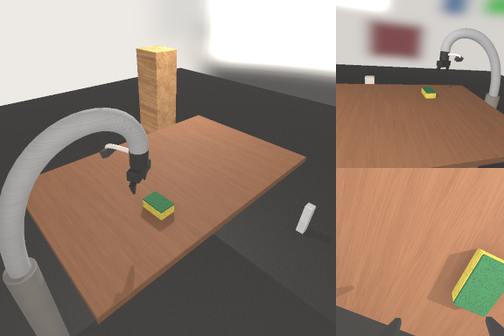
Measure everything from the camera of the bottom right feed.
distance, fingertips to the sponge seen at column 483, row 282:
0.133 meters
